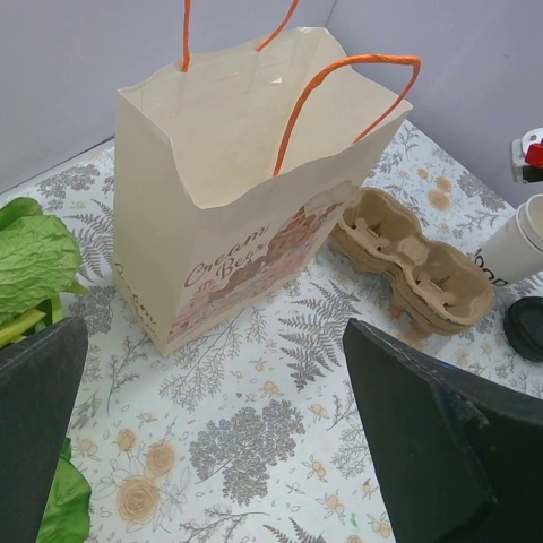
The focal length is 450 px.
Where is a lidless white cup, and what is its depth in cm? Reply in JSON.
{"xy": [508, 257], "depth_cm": 58.9}
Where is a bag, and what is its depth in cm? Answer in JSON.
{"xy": [217, 231], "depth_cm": 29.9}
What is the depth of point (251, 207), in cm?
30.0
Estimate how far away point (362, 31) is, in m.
0.801
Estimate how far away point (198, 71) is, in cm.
33.8
